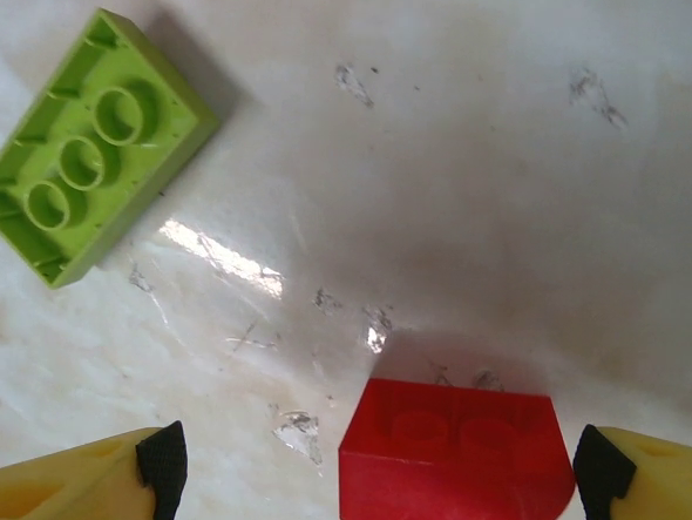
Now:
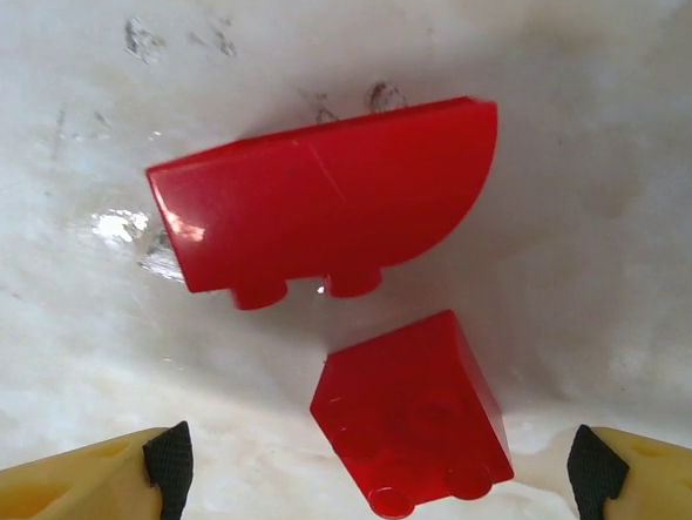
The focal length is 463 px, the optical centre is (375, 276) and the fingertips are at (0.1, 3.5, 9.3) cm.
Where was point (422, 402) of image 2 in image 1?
out of view
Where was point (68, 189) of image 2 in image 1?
[237, 371]
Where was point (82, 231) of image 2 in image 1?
[237, 400]
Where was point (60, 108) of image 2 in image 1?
[251, 323]
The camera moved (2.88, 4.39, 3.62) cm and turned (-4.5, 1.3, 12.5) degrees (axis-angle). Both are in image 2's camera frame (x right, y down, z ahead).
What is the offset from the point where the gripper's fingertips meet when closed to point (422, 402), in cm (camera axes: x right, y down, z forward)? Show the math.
In image 1: out of view, so can't triangulate
Depth by eye ≈ 8.5 cm
Right of the camera = (x - centre x) × depth / focal length = (422 - 375) × 8.5 / 463 = 0.9 cm
Down from the camera = (y - centre y) × depth / focal length = (402 - 276) × 8.5 / 463 = 2.3 cm
Offset = (right, down, depth) - fingertips = (0.9, 2.3, 8.5) - (0.1, 3.5, 9.3) = (0.8, -1.2, -0.8) cm
If I closed now, would that point be between the fingertips? maybe
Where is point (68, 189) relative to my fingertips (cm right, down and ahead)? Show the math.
In image 1: (237, 371)
Lens distortion: small
Without the rotation = (237, 371) rotated by (4.5, -1.3, -12.5) degrees = (248, 363)
Disparity in x = 248 - 68 = 180 px
Pixels from centre = 248 - 375 = -127 px
Depth = (focal length × move right - pixels from centre × move ahead) / disparity = (463 × 2.88 - (-127) × 3.62) / 180 = (1333.44 - (-459.74)) / 180 = 1793.18 / 180 = 10.0 cm
Right of the camera = (x - centre x) × depth / focal length = (68 - 375) × 10.0 / 463 = -6.6 cm
Down from the camera = (y - centre y) × depth / focal length = (189 - 276) × 10.0 / 463 = -1.9 cm
Offset = (right, down, depth) - fingertips = (-6.6, -1.9, 10.0) - (0.1, 3.5, 9.3) = (-6.7, -5.4, 0.7) cm
If I closed now, would that point be between the fingertips? no
